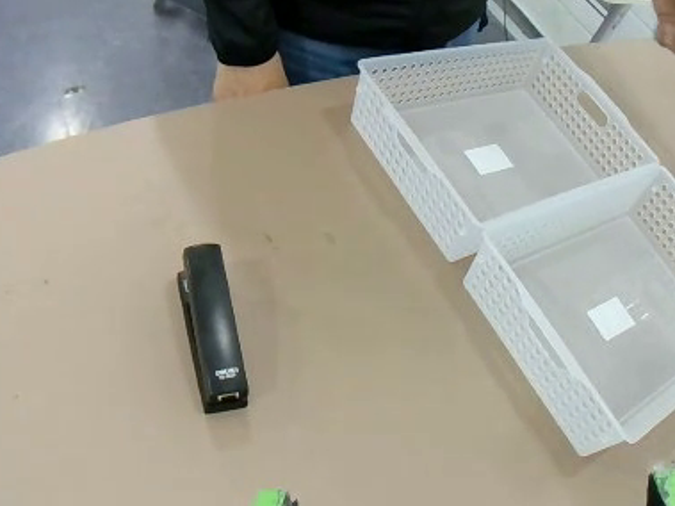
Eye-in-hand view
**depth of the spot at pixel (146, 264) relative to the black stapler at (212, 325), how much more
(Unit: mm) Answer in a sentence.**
From the camera, the spot at pixel (146, 264) is more distant than the black stapler at (212, 325) by 68 millimetres.

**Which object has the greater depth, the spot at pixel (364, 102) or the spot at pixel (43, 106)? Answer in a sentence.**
Looking at the spot at pixel (364, 102) and the spot at pixel (43, 106), the one further back is the spot at pixel (43, 106).

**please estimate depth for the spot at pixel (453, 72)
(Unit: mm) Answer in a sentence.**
The depth of the spot at pixel (453, 72) is 685 millimetres.

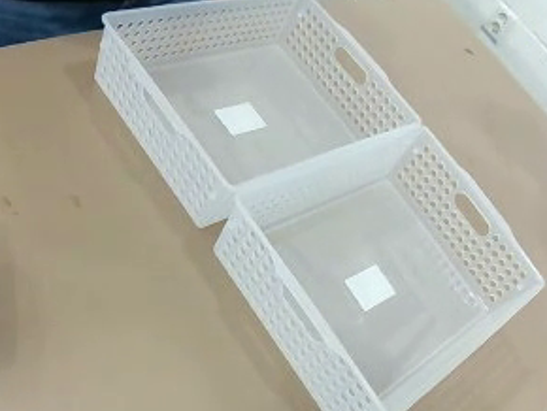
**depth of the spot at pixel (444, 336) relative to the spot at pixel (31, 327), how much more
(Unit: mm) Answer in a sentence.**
From the camera, the spot at pixel (444, 336) is more distant than the spot at pixel (31, 327) by 199 millimetres.

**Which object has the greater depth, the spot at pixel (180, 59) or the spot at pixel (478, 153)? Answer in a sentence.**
Looking at the spot at pixel (180, 59) and the spot at pixel (478, 153), the one further back is the spot at pixel (478, 153).

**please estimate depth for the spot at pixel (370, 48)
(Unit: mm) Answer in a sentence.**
The depth of the spot at pixel (370, 48) is 926 millimetres.

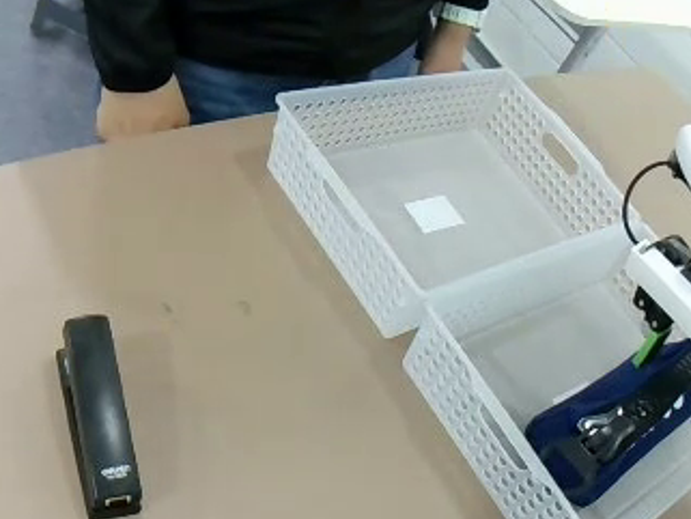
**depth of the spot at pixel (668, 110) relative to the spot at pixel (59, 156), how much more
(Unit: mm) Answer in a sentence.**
From the camera, the spot at pixel (668, 110) is more distant than the spot at pixel (59, 156) by 461 millimetres.

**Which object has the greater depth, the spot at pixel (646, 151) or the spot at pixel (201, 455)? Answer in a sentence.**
Looking at the spot at pixel (646, 151) and the spot at pixel (201, 455), the one further back is the spot at pixel (646, 151).

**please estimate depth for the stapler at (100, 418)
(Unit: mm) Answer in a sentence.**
The depth of the stapler at (100, 418) is 416 millimetres.

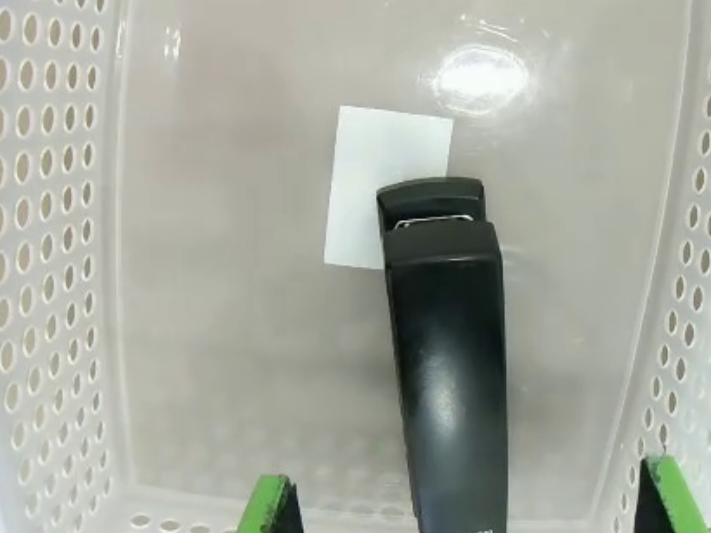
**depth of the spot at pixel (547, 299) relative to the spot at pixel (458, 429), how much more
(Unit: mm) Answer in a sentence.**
From the camera, the spot at pixel (547, 299) is more distant than the spot at pixel (458, 429) by 41 millimetres.

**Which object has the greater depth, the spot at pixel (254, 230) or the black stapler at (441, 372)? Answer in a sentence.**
Looking at the spot at pixel (254, 230) and the black stapler at (441, 372), the one further back is the spot at pixel (254, 230).

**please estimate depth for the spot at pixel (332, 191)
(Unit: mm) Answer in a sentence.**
The depth of the spot at pixel (332, 191) is 197 millimetres.

